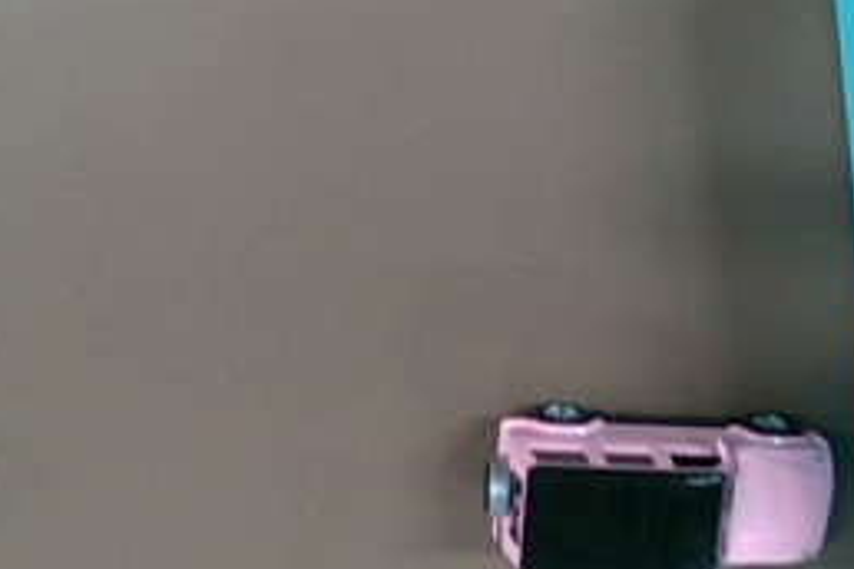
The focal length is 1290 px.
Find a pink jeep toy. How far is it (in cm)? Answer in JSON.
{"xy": [590, 494], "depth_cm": 45.2}
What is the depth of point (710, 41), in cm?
45.8
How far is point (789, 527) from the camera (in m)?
0.473
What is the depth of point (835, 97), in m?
0.463
